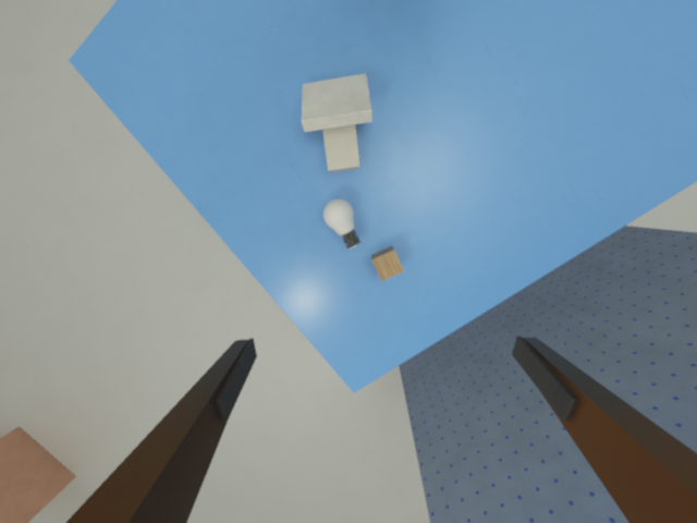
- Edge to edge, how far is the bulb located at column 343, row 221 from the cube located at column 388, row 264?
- about 29 millimetres
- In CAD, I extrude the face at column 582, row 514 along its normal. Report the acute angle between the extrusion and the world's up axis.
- about 90 deg
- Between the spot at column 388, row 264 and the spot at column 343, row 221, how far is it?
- about 94 millimetres
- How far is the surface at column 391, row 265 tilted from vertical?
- about 90 deg
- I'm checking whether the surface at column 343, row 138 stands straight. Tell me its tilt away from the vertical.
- about 90 deg
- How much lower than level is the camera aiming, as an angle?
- about 76 deg
